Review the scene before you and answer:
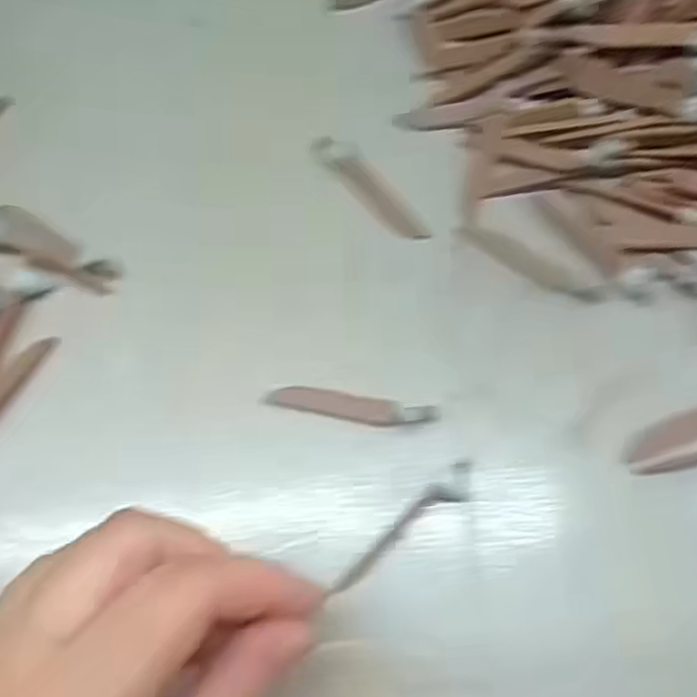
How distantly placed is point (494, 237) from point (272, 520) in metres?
0.135

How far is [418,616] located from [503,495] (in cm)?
4.9

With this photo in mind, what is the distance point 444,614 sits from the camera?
0.769 ft

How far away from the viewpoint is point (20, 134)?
0.300 m

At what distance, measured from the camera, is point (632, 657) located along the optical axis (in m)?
0.231

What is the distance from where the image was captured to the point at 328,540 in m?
0.238

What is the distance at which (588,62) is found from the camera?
28.8 centimetres

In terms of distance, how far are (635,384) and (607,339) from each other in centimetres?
1.9

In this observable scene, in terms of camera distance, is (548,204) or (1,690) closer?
(1,690)

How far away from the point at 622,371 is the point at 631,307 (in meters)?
0.025

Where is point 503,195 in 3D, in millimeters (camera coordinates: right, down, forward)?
(61, -61, 287)

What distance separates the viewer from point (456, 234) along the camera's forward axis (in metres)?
0.281

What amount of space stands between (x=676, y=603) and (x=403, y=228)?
0.162 metres

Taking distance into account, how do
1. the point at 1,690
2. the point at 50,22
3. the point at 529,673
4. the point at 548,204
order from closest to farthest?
the point at 1,690 < the point at 529,673 < the point at 548,204 < the point at 50,22

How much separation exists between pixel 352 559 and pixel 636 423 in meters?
0.111

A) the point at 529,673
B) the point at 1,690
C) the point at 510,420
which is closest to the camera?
the point at 1,690

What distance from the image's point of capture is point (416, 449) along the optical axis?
0.251 m

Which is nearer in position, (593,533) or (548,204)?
(593,533)

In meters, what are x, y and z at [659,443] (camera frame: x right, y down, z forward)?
(0.108, 0.033, 0.252)

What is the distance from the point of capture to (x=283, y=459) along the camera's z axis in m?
0.253

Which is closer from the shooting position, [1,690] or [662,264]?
[1,690]

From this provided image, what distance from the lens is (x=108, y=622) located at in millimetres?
165

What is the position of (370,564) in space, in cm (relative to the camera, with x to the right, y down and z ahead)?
(0.7, 7.1, 23.7)
